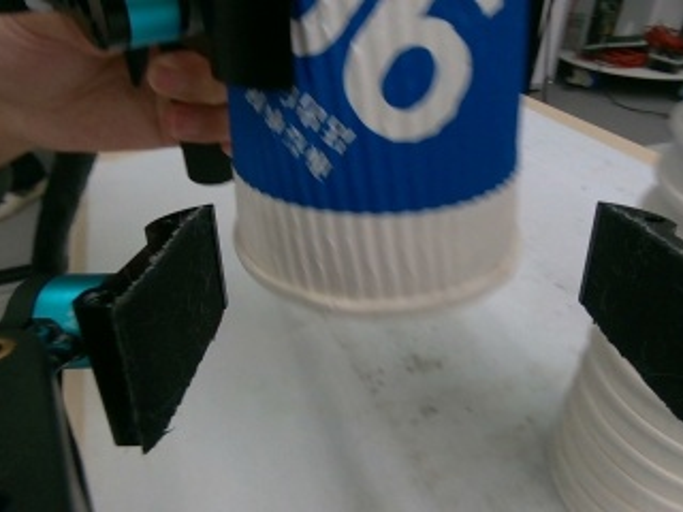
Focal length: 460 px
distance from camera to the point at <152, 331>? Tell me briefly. The point at <152, 331> sits about 79 mm away.
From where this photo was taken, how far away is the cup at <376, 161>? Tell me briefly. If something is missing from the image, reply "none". The cup at <376, 161> sits about 84 mm away.
